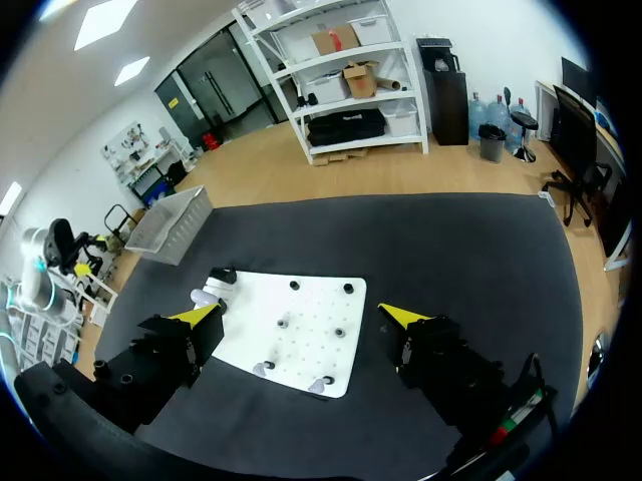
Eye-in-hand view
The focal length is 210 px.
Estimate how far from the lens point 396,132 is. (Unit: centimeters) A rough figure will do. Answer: around 157 cm
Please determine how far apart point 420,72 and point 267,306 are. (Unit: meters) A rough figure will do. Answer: around 2.22 m
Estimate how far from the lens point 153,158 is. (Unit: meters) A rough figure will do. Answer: around 3.33 m
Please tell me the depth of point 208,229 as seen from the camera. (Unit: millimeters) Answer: around 529 mm
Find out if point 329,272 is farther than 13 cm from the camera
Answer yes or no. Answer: yes
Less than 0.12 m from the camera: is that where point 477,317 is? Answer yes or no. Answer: no
